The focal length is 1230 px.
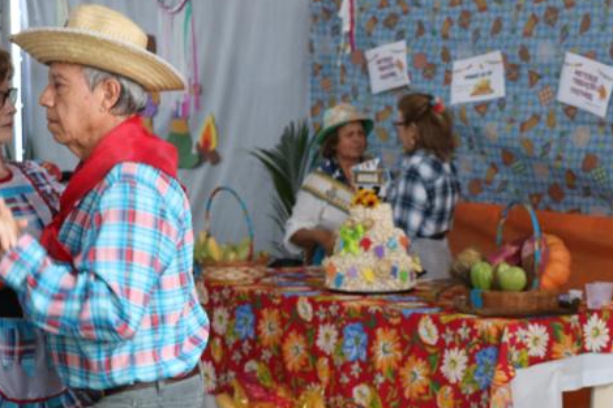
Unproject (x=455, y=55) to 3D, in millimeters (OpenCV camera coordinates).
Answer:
(724, -721, 5961)

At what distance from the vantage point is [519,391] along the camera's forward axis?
12.6 ft

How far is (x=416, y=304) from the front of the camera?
4.19m

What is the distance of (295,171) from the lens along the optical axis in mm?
6808

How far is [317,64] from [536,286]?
9.60 feet

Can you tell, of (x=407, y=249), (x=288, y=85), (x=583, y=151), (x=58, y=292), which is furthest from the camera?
(x=288, y=85)

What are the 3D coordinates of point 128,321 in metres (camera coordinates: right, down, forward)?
(-0.33, 0.22, 2.35)

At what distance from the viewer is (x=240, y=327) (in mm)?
4772

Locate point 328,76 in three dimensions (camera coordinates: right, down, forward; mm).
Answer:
(119, -679, 6614)

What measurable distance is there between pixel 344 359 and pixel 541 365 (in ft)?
2.51

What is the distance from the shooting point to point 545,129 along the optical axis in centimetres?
559

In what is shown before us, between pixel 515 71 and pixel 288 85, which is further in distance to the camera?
pixel 288 85

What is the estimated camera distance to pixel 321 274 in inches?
194

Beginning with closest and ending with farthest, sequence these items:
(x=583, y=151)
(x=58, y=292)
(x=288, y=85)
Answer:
(x=58, y=292) → (x=583, y=151) → (x=288, y=85)

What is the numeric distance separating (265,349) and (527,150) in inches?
68.6

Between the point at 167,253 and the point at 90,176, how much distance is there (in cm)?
21

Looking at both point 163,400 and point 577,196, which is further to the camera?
point 577,196

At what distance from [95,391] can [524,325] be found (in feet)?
5.39

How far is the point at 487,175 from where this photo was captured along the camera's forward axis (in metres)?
5.85

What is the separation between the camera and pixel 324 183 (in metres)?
5.29

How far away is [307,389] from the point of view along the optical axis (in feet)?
14.7

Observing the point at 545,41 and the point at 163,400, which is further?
the point at 545,41

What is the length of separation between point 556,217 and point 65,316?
11.4 feet
